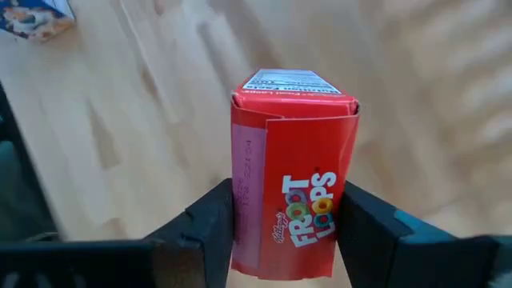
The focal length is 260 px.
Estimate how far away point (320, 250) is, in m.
0.089
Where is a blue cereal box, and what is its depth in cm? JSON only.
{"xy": [34, 19], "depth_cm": 35.2}
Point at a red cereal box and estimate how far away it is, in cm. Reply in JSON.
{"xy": [296, 116], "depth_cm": 7.2}
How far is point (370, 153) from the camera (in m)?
0.345
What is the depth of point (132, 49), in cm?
38.2
